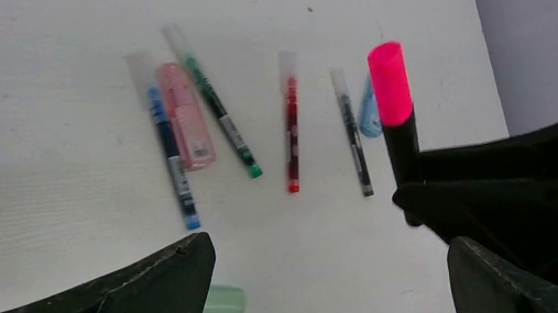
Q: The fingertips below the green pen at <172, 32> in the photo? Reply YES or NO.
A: YES
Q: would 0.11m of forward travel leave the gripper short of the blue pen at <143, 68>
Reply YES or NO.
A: YES
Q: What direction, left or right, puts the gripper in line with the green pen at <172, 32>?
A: left
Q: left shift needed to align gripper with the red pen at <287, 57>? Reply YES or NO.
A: YES
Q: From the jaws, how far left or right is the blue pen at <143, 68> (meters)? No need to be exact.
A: left 0.15m
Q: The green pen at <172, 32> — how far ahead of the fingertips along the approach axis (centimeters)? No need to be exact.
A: 24cm
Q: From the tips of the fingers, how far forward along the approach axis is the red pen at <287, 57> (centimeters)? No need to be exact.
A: 30cm
